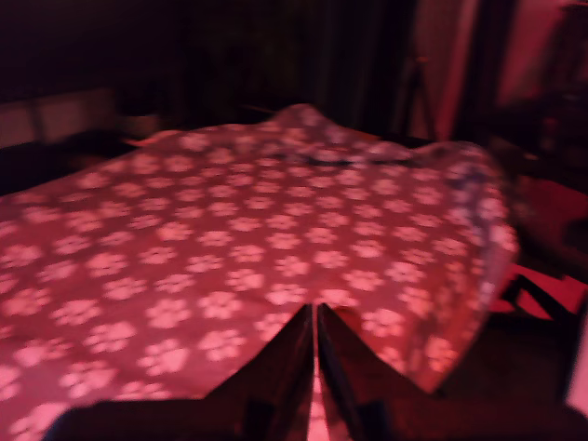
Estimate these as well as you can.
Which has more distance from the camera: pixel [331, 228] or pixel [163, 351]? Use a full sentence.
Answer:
Of pixel [163, 351] and pixel [331, 228], the more remote from the camera is pixel [331, 228].
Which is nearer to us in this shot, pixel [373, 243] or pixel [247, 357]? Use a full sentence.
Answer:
Of pixel [373, 243] and pixel [247, 357], nearest the camera position is pixel [247, 357].
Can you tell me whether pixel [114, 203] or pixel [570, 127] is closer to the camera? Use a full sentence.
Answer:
Of pixel [114, 203] and pixel [570, 127], nearest the camera position is pixel [570, 127].
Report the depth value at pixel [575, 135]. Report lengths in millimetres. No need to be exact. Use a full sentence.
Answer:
The distance from the camera to pixel [575, 135] comes out to 382 mm.
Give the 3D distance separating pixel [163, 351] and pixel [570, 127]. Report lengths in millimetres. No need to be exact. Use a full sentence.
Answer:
The vector from pixel [163, 351] to pixel [570, 127] has a length of 398 mm.
